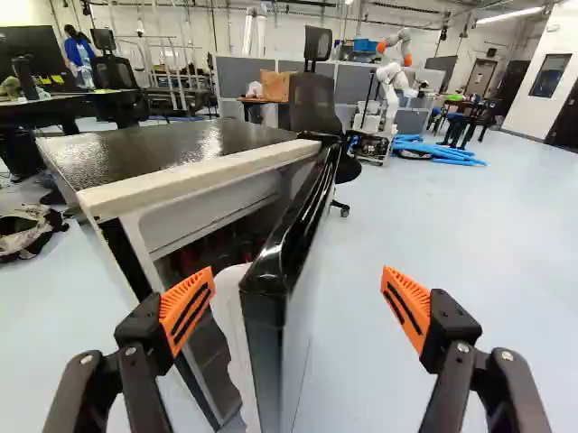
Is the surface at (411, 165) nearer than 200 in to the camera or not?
Yes.
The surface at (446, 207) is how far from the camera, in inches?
80.7 in.
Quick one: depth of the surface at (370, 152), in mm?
3033 mm.
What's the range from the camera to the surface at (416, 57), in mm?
6677 mm.
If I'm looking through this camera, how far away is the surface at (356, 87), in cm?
321.1 cm.
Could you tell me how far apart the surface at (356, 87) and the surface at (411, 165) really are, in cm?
142.1 cm.
